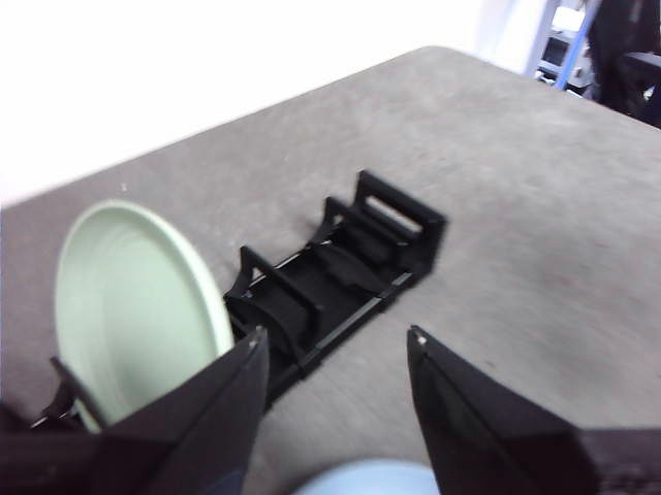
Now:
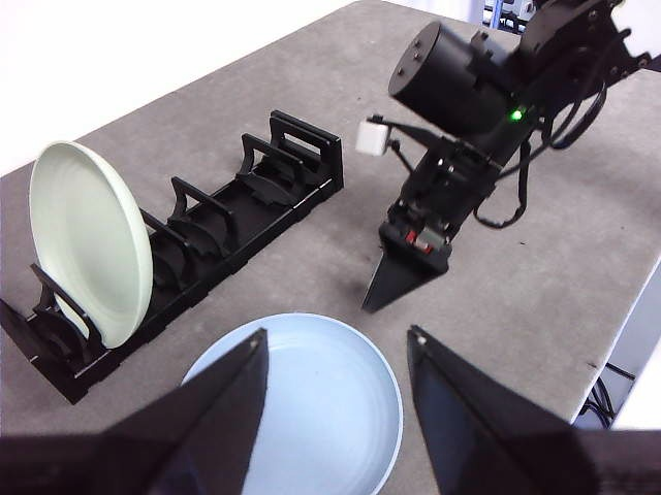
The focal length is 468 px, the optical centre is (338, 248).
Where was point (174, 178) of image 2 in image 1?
[243, 248]
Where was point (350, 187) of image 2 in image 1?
[441, 272]
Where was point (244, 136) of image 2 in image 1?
[327, 200]
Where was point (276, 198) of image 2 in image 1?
[358, 280]
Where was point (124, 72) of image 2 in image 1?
[177, 97]
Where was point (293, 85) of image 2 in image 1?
[364, 133]
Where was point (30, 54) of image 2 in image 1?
[74, 64]
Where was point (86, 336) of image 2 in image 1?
hidden
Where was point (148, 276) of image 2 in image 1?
hidden
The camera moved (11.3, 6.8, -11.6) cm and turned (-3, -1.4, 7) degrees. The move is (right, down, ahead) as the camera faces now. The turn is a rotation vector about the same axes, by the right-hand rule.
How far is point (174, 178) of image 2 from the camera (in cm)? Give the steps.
In image 1: (243, 248)
Lens distortion: small
With the camera's turn undone = (243, 248) rotated by (3, 1.4, -7) degrees = (254, 234)
Shift in x = 254 - 174 = 80 px
Pixels from centre = 254 - 338 = -84 px
Depth = (focal length * move right - pixels from centre * move ahead) / shift = (468 * 11.3 - (-84) * (-11.6)) / 80 = (5288.4 - 974.4) / 80 = 4314 / 80 = 53.9 cm
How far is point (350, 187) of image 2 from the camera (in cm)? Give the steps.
In image 1: (441, 272)
Lens distortion: small
With the camera's turn undone = (441, 272) rotated by (3, 1.4, -7) degrees = (454, 234)
Shift in x = 454 - 350 = 104 px
Pixels from centre = 454 - 338 = 116 px
Depth = (focal length * move right - pixels from centre * move ahead) / shift = (468 * 11.3 - 116 * (-11.6)) / 104 = (5288.4 - (-1345.6)) / 104 = 6634 / 104 = 63.8 cm
